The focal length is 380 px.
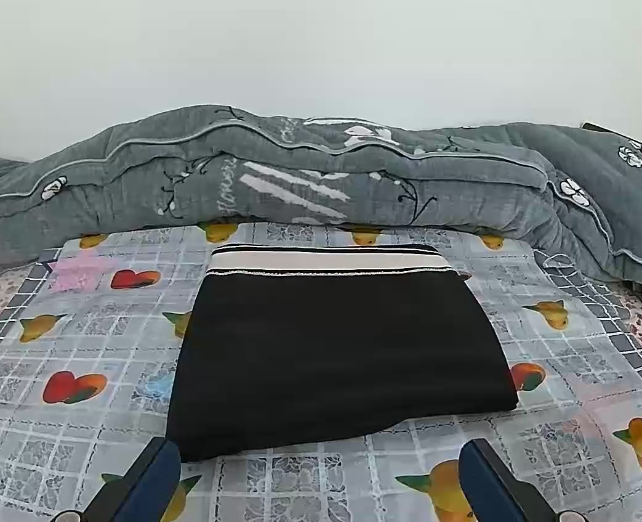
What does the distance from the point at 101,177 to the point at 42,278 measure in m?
0.22

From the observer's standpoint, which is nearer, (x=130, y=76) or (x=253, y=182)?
(x=253, y=182)

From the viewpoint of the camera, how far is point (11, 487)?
20.6 centimetres

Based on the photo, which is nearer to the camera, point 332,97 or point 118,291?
point 118,291

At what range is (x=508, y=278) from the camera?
1.909 feet

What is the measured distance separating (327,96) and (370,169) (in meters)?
0.33

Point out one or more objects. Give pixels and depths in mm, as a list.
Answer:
- grey quilt [265, 183]: 606 mm
- black pants [339, 368]: 330 mm

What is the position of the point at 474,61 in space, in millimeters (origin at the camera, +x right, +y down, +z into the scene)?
(379, -529, 818)

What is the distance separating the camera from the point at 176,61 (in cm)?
77.8

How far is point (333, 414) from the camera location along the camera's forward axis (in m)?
0.29

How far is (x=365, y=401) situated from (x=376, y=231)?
406 millimetres

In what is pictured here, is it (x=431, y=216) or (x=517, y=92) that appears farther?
(x=517, y=92)

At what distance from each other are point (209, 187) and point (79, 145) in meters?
0.33

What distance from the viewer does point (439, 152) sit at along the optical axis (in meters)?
0.64

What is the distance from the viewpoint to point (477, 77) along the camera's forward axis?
32.93 inches

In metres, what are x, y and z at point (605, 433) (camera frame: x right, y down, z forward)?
(0.299, 0.160, 0.281)

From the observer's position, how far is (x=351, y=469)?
26.6 centimetres

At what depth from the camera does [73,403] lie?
307 mm
